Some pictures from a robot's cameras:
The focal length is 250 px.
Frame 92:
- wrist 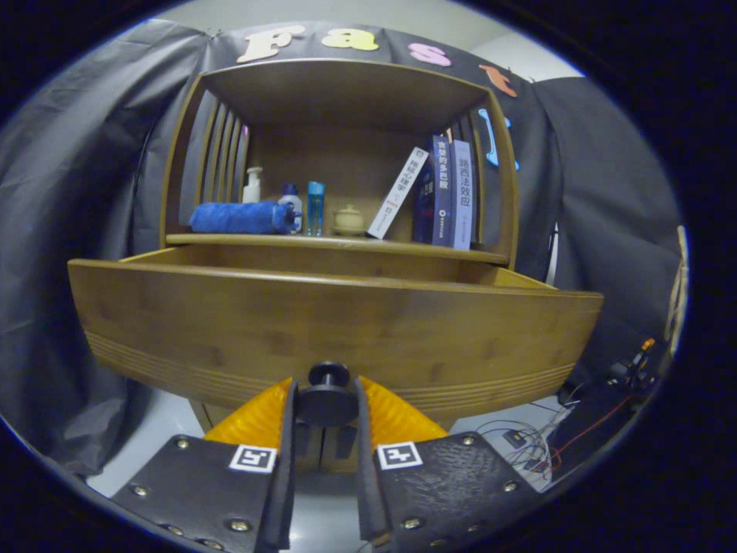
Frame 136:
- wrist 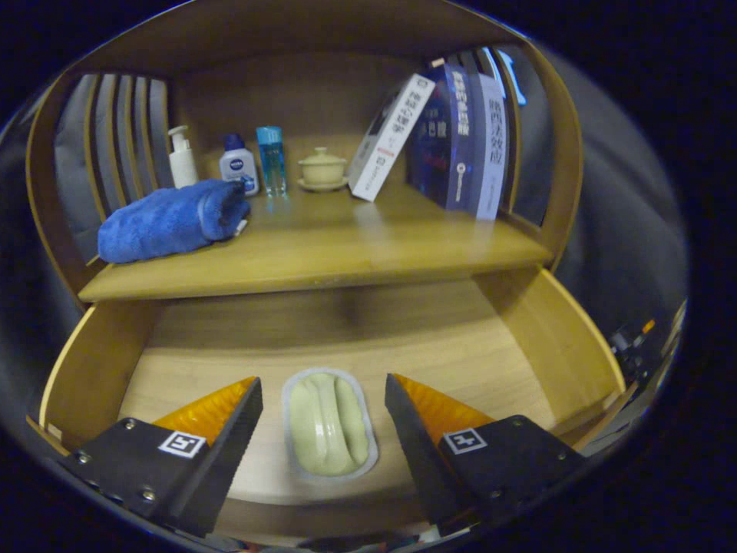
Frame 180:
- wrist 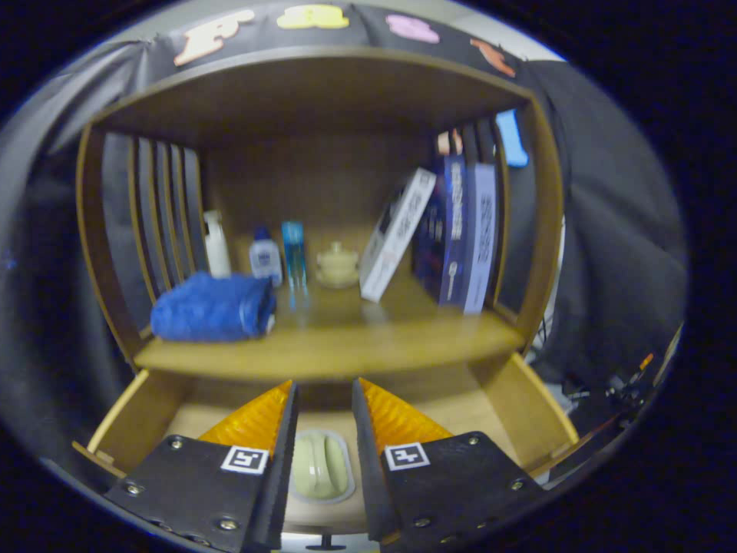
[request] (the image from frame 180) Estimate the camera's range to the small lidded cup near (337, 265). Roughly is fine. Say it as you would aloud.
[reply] forty-six centimetres
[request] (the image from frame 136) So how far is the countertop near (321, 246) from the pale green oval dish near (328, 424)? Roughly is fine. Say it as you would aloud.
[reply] seventeen centimetres
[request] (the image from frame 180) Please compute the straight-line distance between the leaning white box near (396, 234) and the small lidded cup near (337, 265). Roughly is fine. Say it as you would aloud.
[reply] thirteen centimetres
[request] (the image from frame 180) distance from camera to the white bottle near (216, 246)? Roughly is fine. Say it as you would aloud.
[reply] forty-two centimetres
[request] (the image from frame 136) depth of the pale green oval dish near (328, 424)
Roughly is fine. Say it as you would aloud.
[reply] sixteen centimetres
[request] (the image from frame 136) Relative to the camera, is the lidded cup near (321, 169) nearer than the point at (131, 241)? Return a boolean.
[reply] false
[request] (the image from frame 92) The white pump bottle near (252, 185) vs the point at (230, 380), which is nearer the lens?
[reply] the point at (230, 380)
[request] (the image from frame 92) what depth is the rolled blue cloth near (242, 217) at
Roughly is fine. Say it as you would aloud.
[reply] thirty-four centimetres
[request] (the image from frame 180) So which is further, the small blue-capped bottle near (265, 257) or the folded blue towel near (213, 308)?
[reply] the small blue-capped bottle
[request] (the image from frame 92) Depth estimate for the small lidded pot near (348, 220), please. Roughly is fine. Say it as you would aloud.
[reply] fifty-five centimetres
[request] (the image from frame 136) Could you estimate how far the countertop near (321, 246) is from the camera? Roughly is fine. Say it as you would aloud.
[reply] twenty-two centimetres
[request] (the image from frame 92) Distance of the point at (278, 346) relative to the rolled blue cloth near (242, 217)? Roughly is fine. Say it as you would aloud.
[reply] twenty-eight centimetres
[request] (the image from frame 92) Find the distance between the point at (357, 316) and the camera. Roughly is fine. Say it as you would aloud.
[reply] fourteen centimetres
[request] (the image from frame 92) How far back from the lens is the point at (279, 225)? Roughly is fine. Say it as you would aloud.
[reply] thirty-six centimetres
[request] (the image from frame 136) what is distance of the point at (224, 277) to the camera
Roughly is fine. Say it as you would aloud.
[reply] seventeen centimetres
